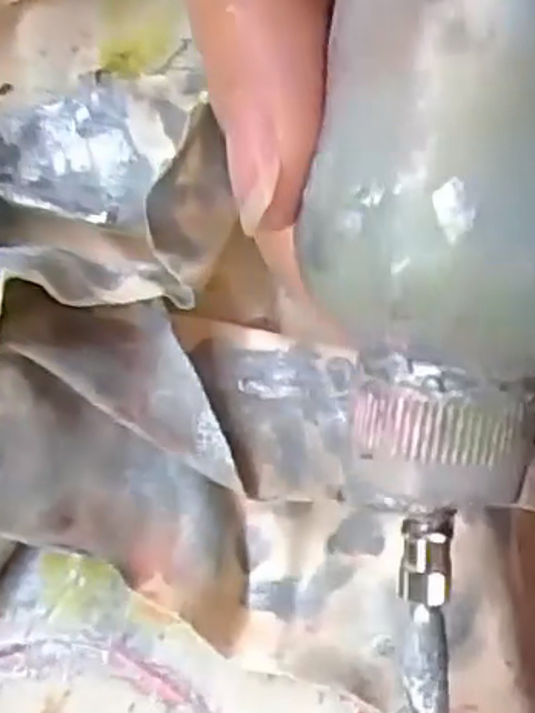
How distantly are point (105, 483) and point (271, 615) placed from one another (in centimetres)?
3.3

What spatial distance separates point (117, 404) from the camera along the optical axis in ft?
0.466

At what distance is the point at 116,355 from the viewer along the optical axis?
15.0cm

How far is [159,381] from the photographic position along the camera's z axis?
0.485 feet

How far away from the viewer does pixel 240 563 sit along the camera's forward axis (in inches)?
5.60

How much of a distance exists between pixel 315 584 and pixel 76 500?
0.039m

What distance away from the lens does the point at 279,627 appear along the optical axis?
0.451ft

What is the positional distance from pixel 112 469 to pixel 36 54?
0.096 m

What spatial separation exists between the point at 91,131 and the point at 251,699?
4.00 inches

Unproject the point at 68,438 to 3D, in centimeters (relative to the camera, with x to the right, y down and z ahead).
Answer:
(-3.2, 1.3, 14.8)

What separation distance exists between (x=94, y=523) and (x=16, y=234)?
5.7 centimetres

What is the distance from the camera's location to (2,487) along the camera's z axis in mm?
141

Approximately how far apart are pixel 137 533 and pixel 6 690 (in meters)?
0.031

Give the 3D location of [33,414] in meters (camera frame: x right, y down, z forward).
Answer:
(-0.038, 0.009, 0.148)

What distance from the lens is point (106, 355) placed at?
5.85 inches

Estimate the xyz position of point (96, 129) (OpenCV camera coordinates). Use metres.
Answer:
(-0.031, -0.041, 0.167)

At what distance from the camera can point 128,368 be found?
149mm

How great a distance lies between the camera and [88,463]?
0.147m
